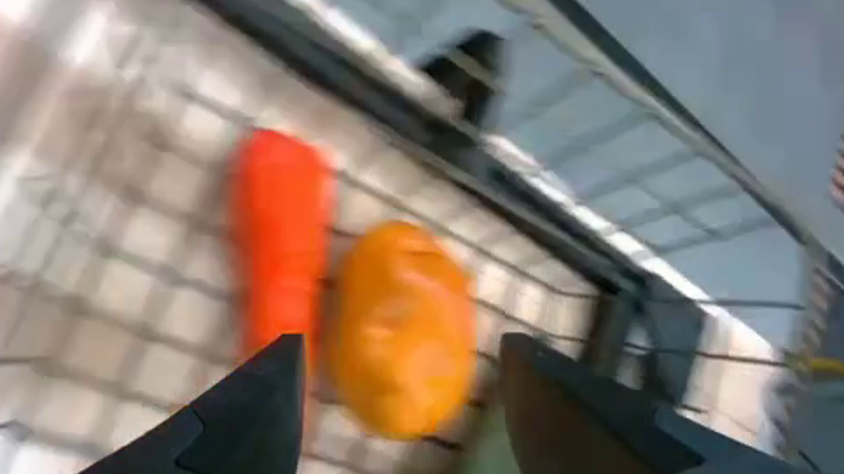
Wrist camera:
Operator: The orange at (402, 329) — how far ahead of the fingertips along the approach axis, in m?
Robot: Roughly 0.110m ahead of the tips.
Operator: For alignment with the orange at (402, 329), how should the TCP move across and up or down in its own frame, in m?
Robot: Go 0.005m to the right and 0.048m down.
